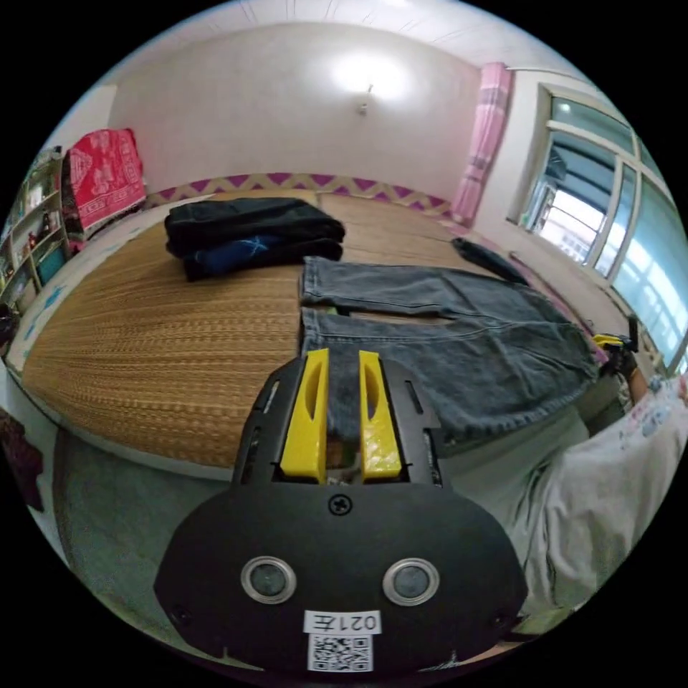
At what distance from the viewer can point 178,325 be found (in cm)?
22.7

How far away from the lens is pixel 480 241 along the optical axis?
1107 millimetres

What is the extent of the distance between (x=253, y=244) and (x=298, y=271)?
9.9 cm

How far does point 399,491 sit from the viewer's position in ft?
0.159

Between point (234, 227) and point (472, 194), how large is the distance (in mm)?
1963

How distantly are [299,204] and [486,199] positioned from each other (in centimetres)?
180.4

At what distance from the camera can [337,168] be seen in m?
1.285

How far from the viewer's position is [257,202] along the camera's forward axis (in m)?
0.390

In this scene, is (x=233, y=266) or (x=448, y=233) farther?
(x=448, y=233)

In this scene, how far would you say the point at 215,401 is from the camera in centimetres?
16.9

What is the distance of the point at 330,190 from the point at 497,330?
1764 mm

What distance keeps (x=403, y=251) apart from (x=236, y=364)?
54.7 centimetres

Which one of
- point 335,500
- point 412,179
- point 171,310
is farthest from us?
point 412,179

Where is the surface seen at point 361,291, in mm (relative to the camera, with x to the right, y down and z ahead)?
(23, -101, 343)

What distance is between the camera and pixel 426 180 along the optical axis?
4.609 feet

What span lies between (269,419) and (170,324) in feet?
0.916

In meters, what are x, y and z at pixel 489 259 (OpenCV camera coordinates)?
(0.522, -0.335, 0.597)

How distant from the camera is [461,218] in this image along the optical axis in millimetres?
1513

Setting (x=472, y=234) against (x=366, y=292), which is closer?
(x=366, y=292)

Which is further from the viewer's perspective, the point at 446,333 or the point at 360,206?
the point at 360,206

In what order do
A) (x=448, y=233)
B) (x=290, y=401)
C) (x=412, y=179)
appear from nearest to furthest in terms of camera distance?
1. (x=290, y=401)
2. (x=448, y=233)
3. (x=412, y=179)

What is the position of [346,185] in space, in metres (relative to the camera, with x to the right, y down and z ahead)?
(-0.015, -1.405, 1.405)

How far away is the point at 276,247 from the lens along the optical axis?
35.3 cm
